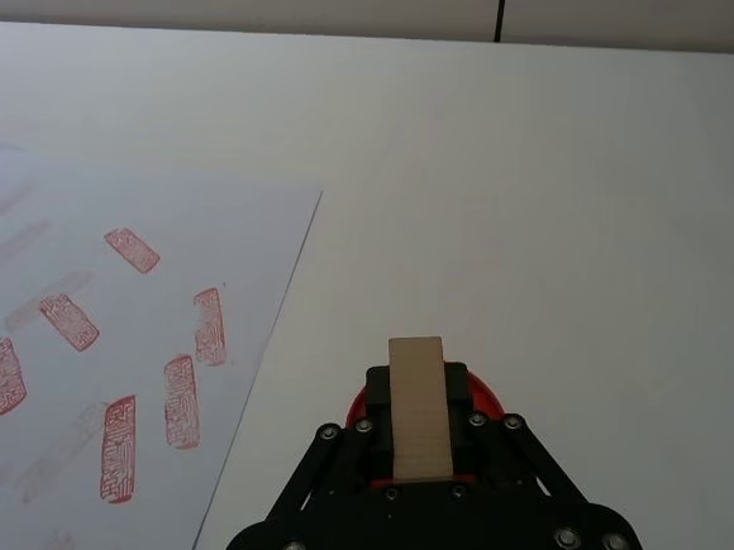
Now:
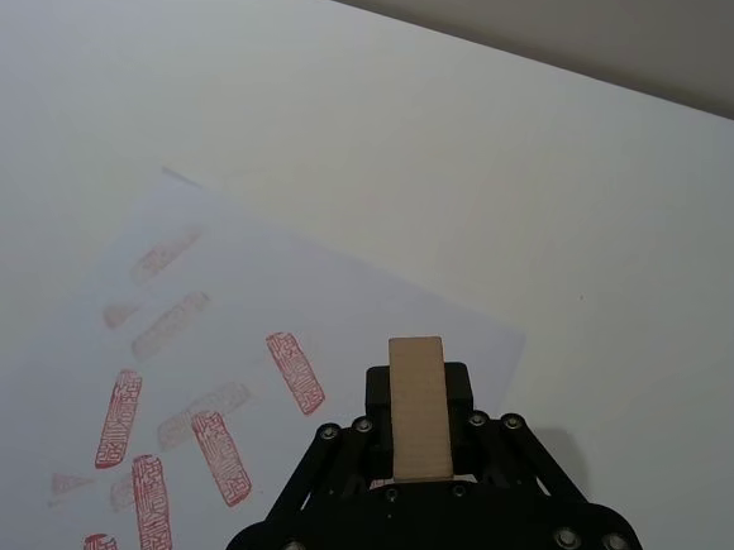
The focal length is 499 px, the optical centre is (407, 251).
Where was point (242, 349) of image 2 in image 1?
[82, 251]
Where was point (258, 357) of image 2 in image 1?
[98, 252]
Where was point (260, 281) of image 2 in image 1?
[93, 204]
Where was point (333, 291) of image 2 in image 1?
[160, 195]
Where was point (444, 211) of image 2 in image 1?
[247, 129]
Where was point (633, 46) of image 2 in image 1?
[371, 6]
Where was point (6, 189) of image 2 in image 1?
out of view
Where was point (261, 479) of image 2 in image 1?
[111, 330]
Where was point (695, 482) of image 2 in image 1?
[476, 239]
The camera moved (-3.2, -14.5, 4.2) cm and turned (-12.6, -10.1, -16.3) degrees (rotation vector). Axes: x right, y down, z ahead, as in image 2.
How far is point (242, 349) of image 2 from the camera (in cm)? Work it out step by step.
In image 1: (82, 251)
Lens distortion: small
Without the rotation = (82, 251) rotated by (12.6, 10.1, 16.3) degrees = (211, 70)
Disparity in y = 70 - 349 = -279 px
Pixels from centre = 70 - 251 = -181 px
Depth = (focal length * move down - pixels from centre * move ahead) / disparity = (499 * (-14.5) - (-181) * 4.2) / (-279) = (-7235.5 - (-760.2)) / (-279) = -6475.3 / (-279) = 23.2 cm
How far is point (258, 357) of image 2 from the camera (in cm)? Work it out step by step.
In image 1: (98, 252)
Lens distortion: small
Without the rotation = (98, 252) rotated by (12.6, 10.1, 16.3) degrees = (225, 75)
Disparity in y = 75 - 357 = -282 px
Pixels from centre = 75 - 251 = -176 px
Depth = (focal length * move down - pixels from centre * move ahead) / disparity = (499 * (-14.5) - (-176) * 4.2) / (-282) = (-7235.5 - (-739.2)) / (-282) = -6496.3 / (-282) = 23.0 cm
